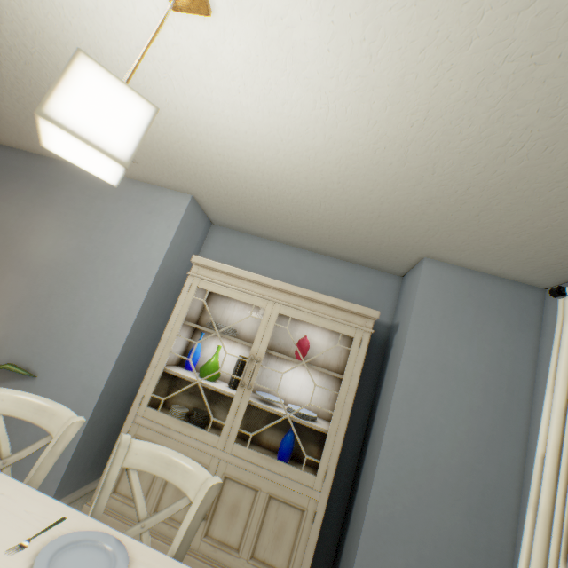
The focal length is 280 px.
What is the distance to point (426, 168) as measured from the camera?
1.32 metres

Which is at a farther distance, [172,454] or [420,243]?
[420,243]

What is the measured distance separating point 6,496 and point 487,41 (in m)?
2.05

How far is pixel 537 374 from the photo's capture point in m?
1.84

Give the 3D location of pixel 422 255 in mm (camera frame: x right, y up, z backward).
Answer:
(1024, 214, -2107)

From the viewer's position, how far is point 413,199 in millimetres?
1551

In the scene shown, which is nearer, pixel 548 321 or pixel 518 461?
pixel 518 461

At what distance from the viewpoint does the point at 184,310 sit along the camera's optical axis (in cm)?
219

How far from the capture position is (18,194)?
8.50ft

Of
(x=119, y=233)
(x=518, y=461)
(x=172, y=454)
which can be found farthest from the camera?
(x=119, y=233)

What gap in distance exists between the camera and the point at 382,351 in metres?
2.46

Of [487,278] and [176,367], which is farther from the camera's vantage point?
[176,367]

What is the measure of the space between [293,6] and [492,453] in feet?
8.03

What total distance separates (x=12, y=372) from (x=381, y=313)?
2.98 m

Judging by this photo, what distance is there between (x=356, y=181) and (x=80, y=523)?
184 cm

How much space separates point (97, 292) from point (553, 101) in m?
2.79

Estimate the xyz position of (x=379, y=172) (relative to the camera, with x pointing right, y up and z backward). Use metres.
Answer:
(0.48, 0.57, -1.44)

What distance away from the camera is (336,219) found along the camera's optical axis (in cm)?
203

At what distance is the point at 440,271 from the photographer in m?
2.08

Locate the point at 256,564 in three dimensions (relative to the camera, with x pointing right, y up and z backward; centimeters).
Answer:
(-16, -170, -172)

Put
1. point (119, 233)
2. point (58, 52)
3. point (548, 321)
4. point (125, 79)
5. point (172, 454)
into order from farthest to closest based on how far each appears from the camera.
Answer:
point (119, 233) > point (548, 321) > point (58, 52) > point (172, 454) > point (125, 79)

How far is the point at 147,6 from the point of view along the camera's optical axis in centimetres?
103

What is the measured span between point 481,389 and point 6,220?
4.02m
